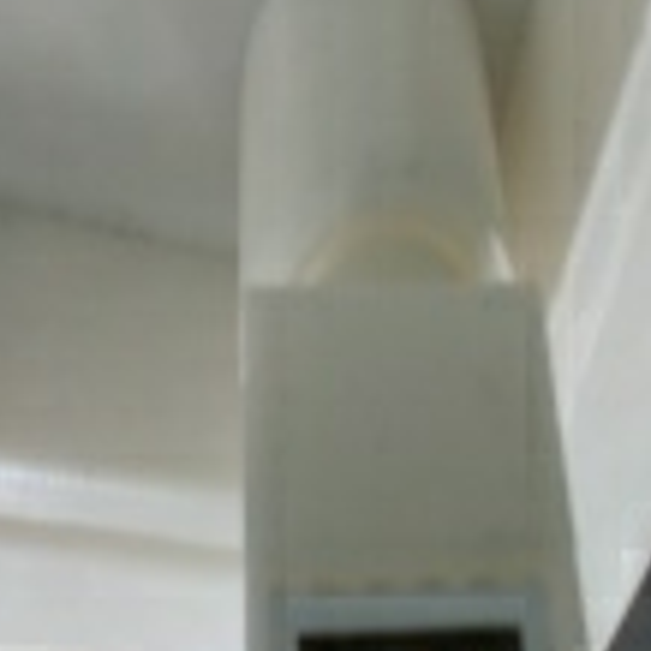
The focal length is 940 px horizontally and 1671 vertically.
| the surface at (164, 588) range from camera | 12.8 cm |
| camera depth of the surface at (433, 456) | 8.6 cm |
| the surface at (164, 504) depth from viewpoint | 12.1 cm |
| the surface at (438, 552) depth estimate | 8.2 cm |
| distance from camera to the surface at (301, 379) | 8.9 cm |
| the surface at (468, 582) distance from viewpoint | 8.1 cm |
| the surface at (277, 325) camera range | 9.1 cm |
